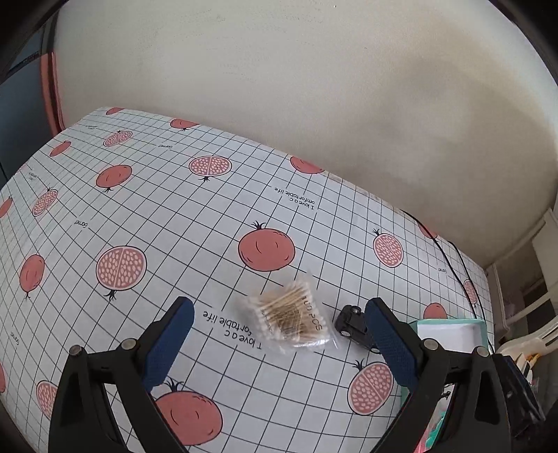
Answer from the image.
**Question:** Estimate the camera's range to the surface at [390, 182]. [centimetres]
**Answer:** 42.9 cm

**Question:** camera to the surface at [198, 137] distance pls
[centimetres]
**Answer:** 37.3 cm

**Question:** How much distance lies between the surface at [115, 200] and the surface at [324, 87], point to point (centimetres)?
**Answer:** 41.8 cm

